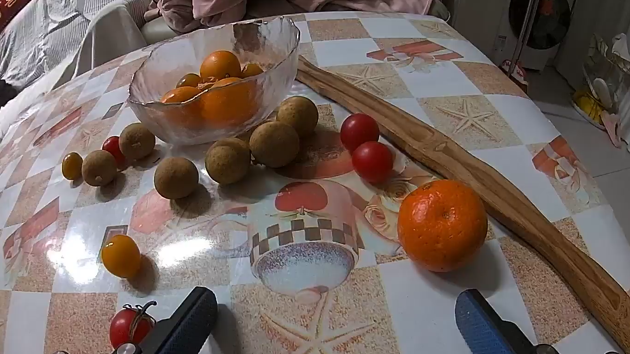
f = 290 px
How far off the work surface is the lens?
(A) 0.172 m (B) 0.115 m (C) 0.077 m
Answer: (B) 0.115 m
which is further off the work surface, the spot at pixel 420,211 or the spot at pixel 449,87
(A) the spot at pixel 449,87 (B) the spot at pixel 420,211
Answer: (B) the spot at pixel 420,211
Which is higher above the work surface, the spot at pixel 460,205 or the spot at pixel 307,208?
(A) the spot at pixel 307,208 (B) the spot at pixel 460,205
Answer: (B) the spot at pixel 460,205
